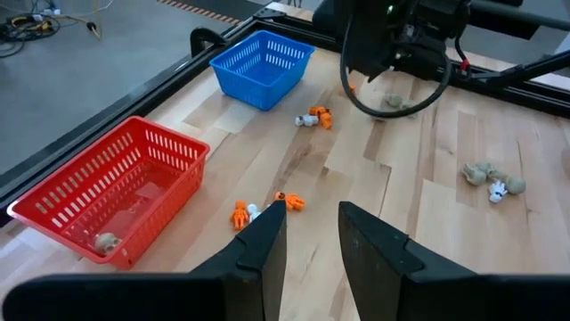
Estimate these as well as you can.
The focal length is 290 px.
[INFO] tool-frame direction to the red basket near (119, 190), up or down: Down.
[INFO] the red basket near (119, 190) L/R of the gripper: Left.
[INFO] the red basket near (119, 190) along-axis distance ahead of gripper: 0.209 meters.
